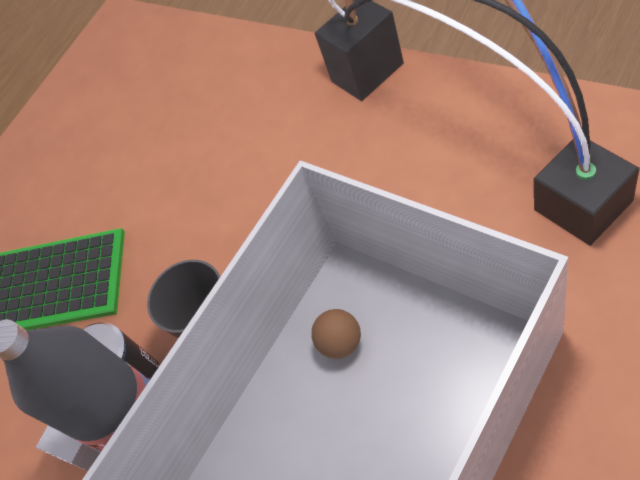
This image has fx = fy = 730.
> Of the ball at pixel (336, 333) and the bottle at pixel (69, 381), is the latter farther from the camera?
no
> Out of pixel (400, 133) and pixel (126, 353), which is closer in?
pixel (126, 353)
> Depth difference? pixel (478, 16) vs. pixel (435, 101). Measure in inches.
approx. 37 inches
